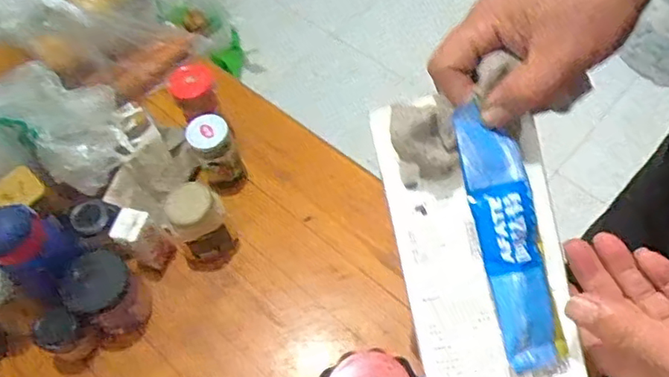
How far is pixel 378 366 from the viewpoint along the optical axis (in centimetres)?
63.1

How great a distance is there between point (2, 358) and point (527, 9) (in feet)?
2.770

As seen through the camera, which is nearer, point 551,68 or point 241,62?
point 551,68

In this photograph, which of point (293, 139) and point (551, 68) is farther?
point (293, 139)

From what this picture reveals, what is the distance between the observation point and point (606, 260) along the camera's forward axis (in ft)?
1.249

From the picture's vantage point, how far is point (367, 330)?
78.9 centimetres

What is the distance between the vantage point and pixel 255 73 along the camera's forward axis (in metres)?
1.980

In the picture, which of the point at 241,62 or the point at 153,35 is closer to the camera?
the point at 153,35

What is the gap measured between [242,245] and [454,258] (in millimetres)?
542

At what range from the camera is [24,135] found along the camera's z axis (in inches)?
32.27

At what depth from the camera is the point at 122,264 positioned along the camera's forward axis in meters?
0.852

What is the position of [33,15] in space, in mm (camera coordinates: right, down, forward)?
(-535, -308, 1025)

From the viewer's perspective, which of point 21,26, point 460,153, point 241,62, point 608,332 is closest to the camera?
point 608,332

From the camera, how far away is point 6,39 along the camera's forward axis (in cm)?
105.2

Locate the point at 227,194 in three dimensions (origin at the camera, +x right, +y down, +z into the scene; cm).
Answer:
(-17.1, 1.0, 92.1)

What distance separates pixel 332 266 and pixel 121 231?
300mm

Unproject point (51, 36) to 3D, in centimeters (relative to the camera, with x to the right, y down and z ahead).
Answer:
(-52.0, -27.9, 105.6)

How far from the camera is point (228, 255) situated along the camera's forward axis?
2.875 ft

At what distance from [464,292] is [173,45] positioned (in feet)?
3.018

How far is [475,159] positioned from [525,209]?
4.2 cm

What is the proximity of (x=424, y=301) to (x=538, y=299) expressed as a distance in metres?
0.076

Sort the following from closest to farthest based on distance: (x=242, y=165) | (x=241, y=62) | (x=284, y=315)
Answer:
(x=284, y=315) < (x=242, y=165) < (x=241, y=62)

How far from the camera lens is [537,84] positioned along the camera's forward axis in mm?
331
